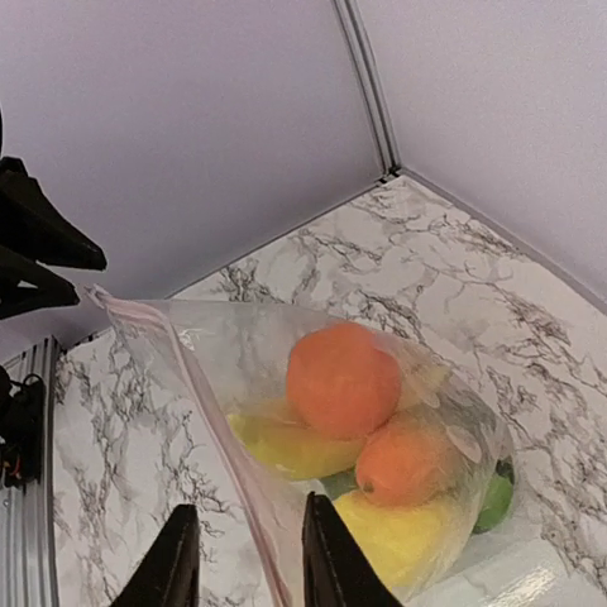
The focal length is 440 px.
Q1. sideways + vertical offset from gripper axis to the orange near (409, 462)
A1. Move 9.4 cm to the right and 9.0 cm down.

